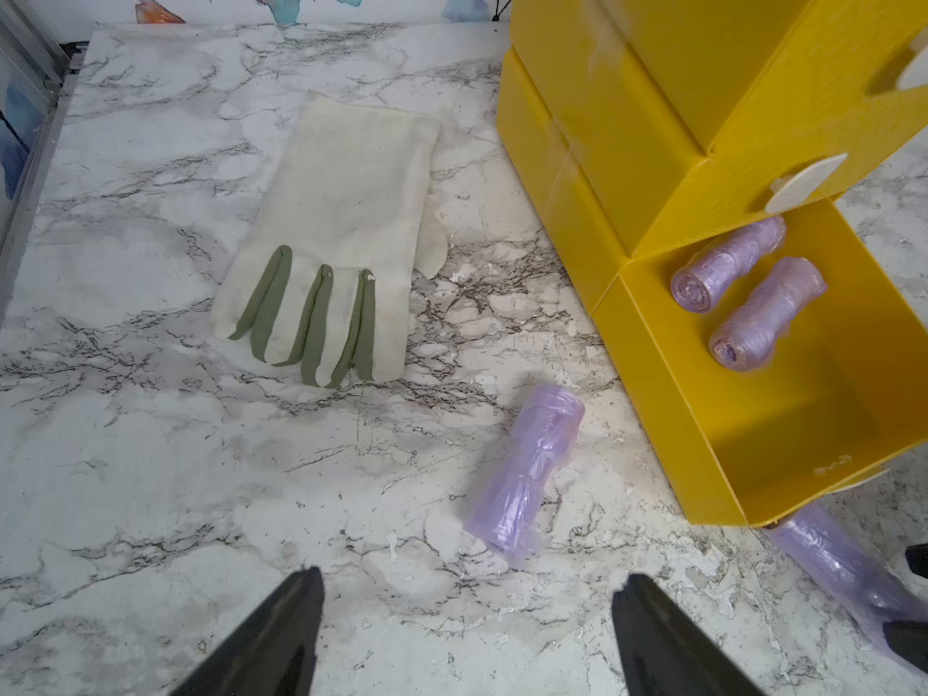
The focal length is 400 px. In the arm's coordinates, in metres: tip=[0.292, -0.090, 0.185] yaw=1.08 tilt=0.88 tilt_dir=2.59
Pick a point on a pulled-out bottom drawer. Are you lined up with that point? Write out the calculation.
Pulled-out bottom drawer: pixel (678, 400)
Going straight down, the gripper lands at: (443, 563)
Gap right in the picture: about 0.140 m
Gap up in the picture: about 0.086 m
Picture right, in the arm's axes = (cos(yaw), sin(yaw)) = (cos(1.08), sin(1.08)) = (0.471, 0.882)
Picture up, in the arm's axes = (-sin(yaw), cos(yaw)) = (-0.882, 0.471)
Move = gap right * picture right + gap up * picture up = 0.140 * (0.471, 0.882) + 0.086 * (-0.882, 0.471) = (-0.010, 0.164) m
Goal = tip + move = (0.292, -0.090) + (-0.010, 0.164) = (0.282, 0.074) m
Length of the move = sqrt((-0.010)^2 + 0.164^2) = 0.164 m
Lined up (within 0.02 m)? 0.164 >= 0.02, so no
